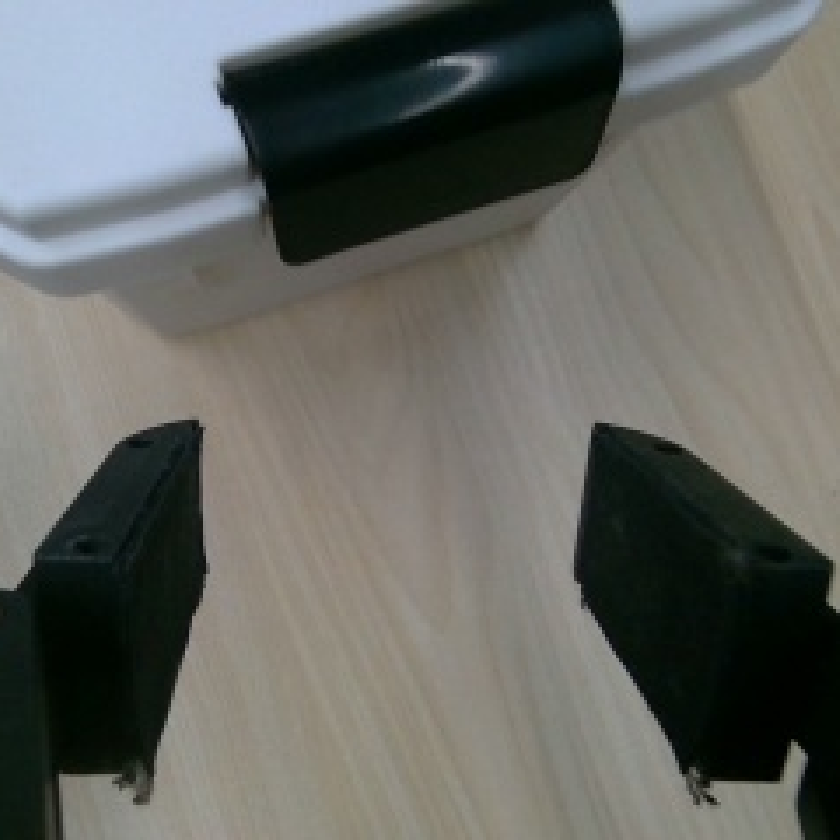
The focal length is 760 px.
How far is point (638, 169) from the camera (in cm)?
28.1
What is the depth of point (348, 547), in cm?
26.6
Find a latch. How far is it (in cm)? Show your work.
Location: (425, 113)
Endpoints: (252, 169), (621, 70)
Size in pixels = √((621 - 252)² + (169 - 70)²) = 382 px
Physical size ≈ 6.8 cm
Distance from the camera = focal length · physical size / size in pixels = 760 · 6.8 / 382 = 13.5 cm
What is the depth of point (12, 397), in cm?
26.6
